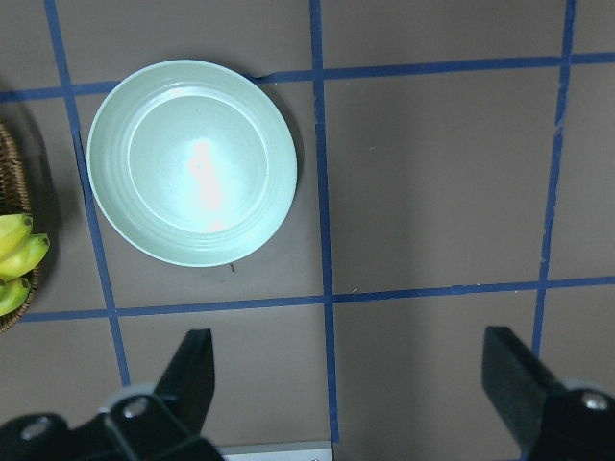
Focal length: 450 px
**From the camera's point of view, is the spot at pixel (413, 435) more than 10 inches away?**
Yep.

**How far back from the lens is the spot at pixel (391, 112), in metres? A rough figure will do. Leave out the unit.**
0.44

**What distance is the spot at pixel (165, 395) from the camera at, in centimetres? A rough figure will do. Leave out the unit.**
11

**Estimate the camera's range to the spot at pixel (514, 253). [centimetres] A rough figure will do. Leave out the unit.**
49

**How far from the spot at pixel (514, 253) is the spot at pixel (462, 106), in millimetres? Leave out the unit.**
170

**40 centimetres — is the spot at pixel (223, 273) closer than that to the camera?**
Nope.

